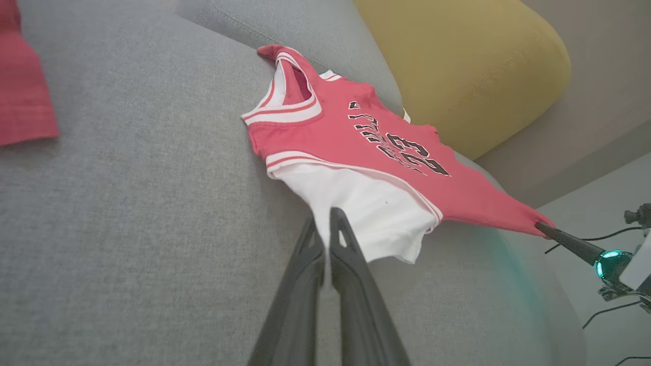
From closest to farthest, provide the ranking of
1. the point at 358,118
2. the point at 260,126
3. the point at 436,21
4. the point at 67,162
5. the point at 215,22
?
1. the point at 67,162
2. the point at 260,126
3. the point at 358,118
4. the point at 215,22
5. the point at 436,21

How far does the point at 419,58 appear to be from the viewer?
2.416 feet

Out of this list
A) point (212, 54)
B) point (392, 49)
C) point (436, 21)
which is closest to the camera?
point (212, 54)

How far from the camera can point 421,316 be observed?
22.7 cm

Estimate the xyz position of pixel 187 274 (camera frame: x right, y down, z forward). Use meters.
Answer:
(-0.080, 0.046, 0.142)

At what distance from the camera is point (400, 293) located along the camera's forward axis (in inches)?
8.89

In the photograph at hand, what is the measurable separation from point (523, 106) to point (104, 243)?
0.860m

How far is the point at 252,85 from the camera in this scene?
26.8 centimetres

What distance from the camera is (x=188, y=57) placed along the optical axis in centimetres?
24.0

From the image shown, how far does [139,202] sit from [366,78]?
22.33 inches

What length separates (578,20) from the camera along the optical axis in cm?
67.7

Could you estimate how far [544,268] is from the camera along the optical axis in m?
0.500

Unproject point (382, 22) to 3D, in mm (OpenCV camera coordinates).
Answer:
(212, -645, 918)

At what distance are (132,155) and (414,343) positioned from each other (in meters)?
0.256

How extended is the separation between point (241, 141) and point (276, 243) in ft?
0.308

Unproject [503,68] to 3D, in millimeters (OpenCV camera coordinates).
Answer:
(413, -292, 562)

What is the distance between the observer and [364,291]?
68mm

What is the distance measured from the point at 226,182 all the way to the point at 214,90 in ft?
0.341

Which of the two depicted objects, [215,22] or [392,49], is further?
[392,49]

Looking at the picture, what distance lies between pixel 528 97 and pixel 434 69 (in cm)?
24.8

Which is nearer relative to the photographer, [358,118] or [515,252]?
[358,118]

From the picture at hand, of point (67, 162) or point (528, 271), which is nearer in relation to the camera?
point (67, 162)

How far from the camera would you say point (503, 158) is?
79.1cm
